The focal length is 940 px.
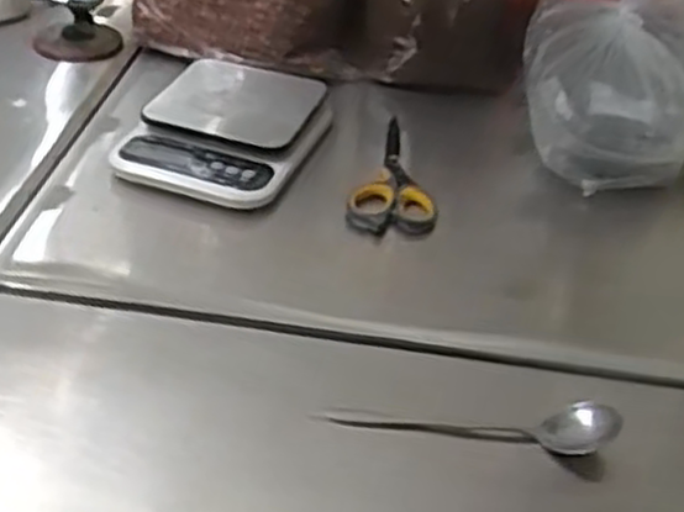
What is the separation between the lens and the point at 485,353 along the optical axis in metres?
0.642

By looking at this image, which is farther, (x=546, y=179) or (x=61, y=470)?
(x=546, y=179)

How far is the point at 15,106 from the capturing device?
88.3 cm

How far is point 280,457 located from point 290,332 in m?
0.110

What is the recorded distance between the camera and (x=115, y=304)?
663 millimetres

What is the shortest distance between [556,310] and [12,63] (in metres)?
0.611

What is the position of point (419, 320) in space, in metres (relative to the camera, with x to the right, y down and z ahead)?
(0.053, 0.045, 0.651)

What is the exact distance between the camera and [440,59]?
95.3 centimetres

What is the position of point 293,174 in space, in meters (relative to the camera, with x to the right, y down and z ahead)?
(-0.042, -0.069, 0.795)

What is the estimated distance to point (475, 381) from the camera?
2.045ft

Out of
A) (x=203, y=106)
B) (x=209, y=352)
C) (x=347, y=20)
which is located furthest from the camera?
(x=347, y=20)

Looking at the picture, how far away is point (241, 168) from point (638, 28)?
1.217ft

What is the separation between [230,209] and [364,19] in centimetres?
27.9

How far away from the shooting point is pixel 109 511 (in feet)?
1.713

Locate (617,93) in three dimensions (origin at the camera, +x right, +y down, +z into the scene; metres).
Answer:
(0.236, -0.139, 0.812)

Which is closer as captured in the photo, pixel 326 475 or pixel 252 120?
pixel 326 475

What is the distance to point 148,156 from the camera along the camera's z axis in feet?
2.612

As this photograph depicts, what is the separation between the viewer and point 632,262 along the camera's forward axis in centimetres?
73.5

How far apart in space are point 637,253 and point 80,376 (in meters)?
0.435

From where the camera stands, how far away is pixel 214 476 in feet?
1.803

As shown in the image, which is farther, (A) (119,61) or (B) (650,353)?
(A) (119,61)

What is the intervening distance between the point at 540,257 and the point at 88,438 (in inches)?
14.51

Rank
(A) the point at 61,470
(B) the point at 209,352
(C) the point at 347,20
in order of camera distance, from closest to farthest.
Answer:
(A) the point at 61,470 < (B) the point at 209,352 < (C) the point at 347,20
